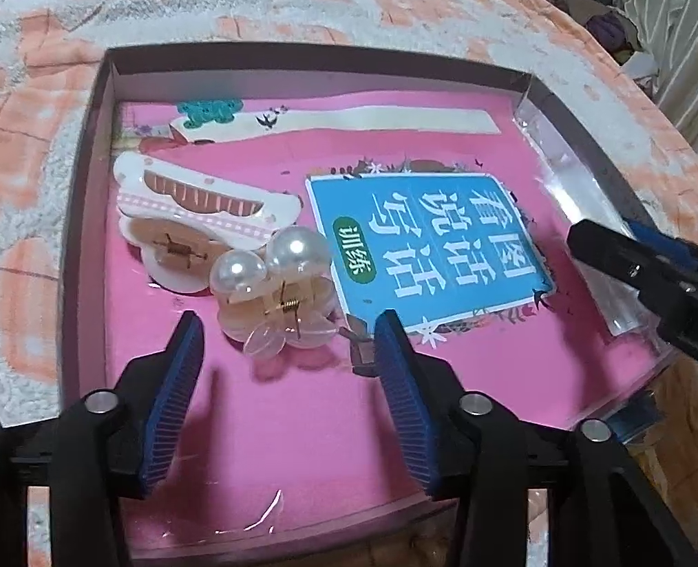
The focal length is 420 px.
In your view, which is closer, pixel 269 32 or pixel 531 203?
pixel 531 203

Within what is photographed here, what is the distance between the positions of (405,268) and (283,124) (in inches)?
4.10

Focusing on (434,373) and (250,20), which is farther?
(250,20)

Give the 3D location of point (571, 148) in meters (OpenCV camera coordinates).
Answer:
(0.166, -0.090, 0.267)

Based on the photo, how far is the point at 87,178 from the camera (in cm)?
13.7

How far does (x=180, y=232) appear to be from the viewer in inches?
5.44

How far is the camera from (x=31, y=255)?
140 millimetres

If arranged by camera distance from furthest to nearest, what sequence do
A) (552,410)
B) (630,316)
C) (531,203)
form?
(531,203) > (630,316) > (552,410)

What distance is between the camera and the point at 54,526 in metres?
0.04

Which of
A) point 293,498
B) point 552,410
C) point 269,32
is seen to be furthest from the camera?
point 269,32

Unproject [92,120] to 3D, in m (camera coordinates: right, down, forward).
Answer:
(-0.108, -0.067, 0.147)

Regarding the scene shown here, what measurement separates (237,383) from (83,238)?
0.248 feet

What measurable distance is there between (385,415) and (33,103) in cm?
24.1

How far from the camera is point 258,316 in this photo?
135mm

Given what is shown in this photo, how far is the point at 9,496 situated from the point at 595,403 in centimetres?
22.7

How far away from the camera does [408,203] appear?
20.8cm

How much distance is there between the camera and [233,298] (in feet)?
0.43

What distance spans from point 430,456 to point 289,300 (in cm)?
7.4

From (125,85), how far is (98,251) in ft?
0.35

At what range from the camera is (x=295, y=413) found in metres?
0.15

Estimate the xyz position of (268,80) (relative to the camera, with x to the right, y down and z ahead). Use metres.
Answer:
(-0.044, -0.116, 0.219)

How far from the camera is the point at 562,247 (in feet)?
0.77
